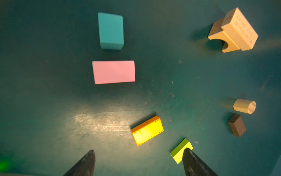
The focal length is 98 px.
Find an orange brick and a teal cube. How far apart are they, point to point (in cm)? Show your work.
Orange brick: pixel (147, 130), depth ≈ 18.0 cm
Teal cube: pixel (110, 30), depth ≈ 12.0 cm
Difference across the image ≈ 14.2 cm
Depth difference = 18.0 - 12.0 = 6.0 cm
Total distance = √(difference across the image² + depth difference²) = √(14.2² + 6.0²) = 15.4 cm
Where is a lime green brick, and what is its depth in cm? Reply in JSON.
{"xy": [179, 150], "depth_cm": 21.9}
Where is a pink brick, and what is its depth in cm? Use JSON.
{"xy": [113, 72], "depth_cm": 14.3}
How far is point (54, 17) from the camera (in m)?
0.123
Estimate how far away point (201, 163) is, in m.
0.073
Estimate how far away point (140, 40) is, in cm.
15.9
